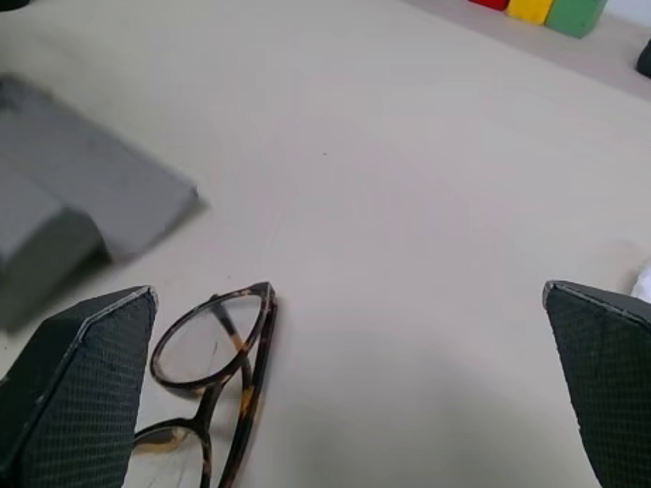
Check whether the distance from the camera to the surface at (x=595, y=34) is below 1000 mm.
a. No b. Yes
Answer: b.
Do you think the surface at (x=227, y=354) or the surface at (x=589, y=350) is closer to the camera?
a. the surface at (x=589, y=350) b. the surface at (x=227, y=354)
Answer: a.
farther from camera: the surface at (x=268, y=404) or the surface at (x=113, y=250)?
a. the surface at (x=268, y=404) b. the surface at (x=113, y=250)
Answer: b.
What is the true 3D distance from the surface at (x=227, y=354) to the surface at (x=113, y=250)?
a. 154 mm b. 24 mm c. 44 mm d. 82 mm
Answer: d.
